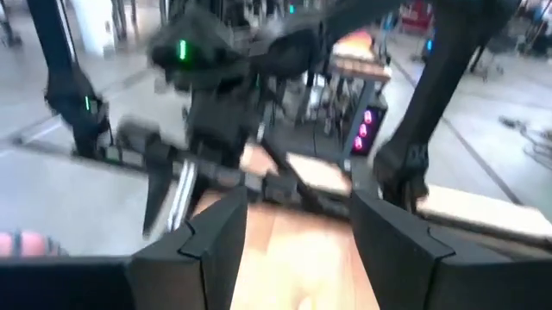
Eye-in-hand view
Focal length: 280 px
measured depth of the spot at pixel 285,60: 0.29 m
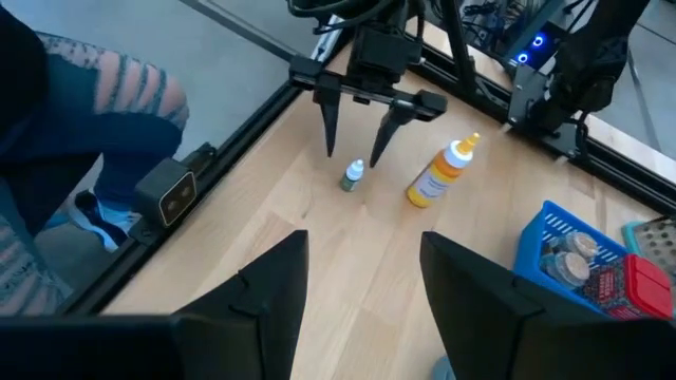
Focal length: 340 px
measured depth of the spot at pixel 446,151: 0.37 m
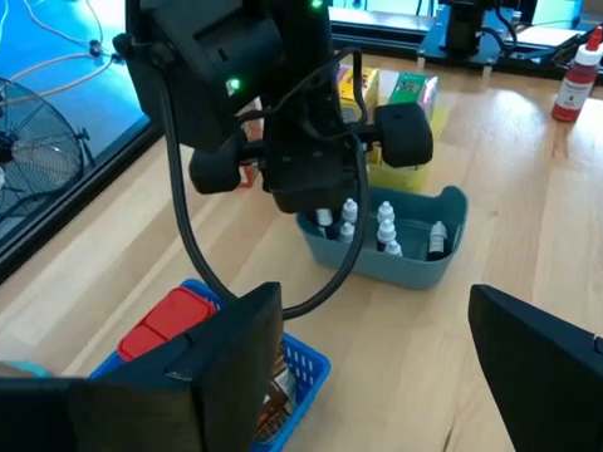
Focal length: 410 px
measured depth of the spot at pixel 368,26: 0.74 m
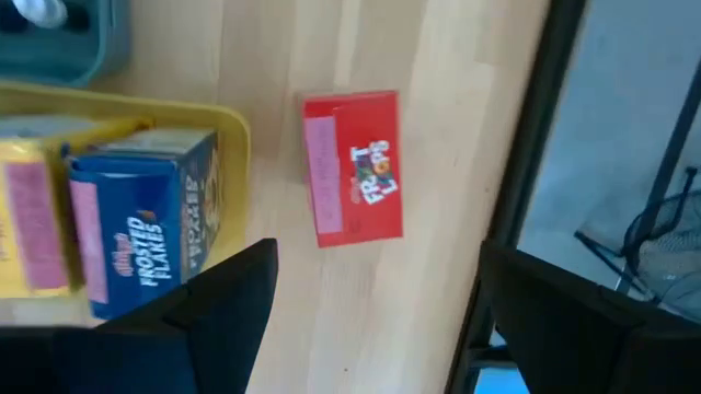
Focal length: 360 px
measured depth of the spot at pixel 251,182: 0.28 m
